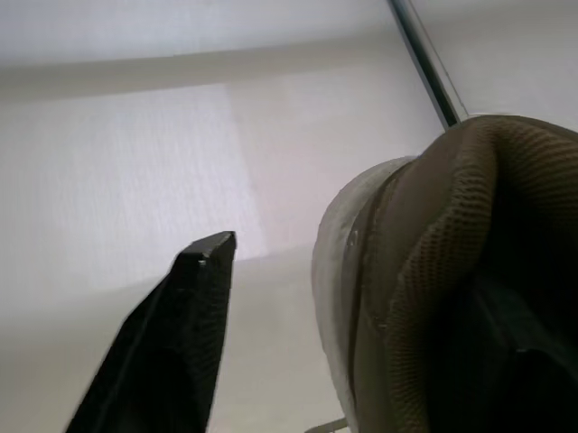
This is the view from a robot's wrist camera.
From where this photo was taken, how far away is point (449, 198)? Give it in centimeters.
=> 6.5 centimeters
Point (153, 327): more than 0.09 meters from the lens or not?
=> No
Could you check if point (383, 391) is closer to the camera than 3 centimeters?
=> No
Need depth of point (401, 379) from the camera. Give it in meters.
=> 0.071 meters
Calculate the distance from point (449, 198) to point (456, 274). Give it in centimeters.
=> 1.5 centimeters
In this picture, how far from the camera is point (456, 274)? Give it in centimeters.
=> 6.7 centimeters
